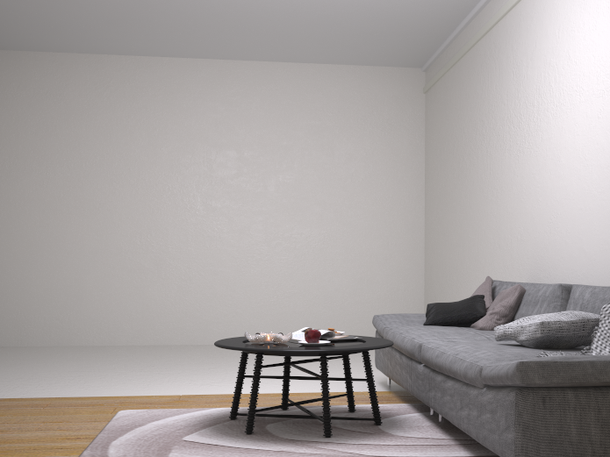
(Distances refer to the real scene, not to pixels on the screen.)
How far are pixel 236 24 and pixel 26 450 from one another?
5.13 m

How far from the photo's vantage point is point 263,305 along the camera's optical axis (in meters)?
8.84

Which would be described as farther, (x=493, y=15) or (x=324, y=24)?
(x=324, y=24)

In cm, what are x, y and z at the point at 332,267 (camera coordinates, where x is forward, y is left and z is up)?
(893, -31, -45)

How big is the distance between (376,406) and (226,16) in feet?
15.3

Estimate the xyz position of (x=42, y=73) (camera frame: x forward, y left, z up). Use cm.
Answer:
(879, 285, 169)

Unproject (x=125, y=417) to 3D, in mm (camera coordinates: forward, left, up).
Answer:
(4246, 975, -1031)

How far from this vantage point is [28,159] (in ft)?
28.6

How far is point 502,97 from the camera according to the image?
6.38 metres

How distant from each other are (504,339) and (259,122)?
224 inches

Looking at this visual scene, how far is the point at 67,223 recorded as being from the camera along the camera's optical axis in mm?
8723

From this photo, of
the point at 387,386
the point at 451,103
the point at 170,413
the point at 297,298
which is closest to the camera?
the point at 170,413

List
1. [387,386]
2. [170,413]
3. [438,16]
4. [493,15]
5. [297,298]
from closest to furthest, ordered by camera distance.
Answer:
[170,413] → [387,386] → [493,15] → [438,16] → [297,298]

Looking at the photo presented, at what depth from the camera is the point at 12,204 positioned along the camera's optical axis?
8689 mm

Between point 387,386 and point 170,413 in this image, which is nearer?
point 170,413

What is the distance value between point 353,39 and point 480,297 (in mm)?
3826

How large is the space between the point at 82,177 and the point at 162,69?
1.49 meters

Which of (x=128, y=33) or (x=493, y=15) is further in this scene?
(x=128, y=33)

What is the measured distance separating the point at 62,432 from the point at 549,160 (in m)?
3.57

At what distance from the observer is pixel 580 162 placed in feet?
15.9

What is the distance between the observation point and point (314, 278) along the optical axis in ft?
29.2

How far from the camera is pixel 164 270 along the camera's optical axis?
8780 millimetres

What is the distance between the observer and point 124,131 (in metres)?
8.83
